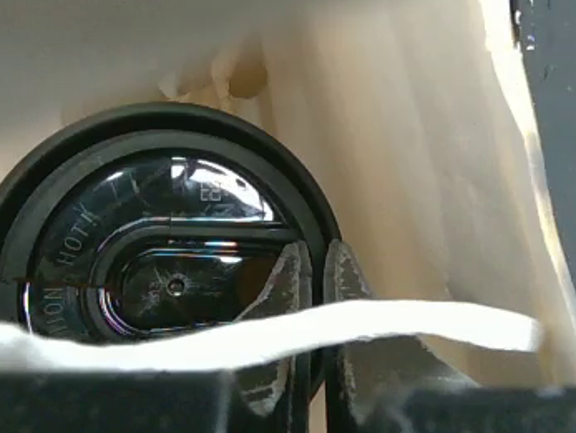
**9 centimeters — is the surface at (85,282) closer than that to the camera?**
no

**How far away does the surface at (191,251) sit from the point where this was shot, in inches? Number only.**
5.9

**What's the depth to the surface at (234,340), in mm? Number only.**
92

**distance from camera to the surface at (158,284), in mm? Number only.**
151

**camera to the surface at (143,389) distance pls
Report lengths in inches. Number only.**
1.4

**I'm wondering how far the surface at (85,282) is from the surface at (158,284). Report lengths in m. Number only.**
0.016

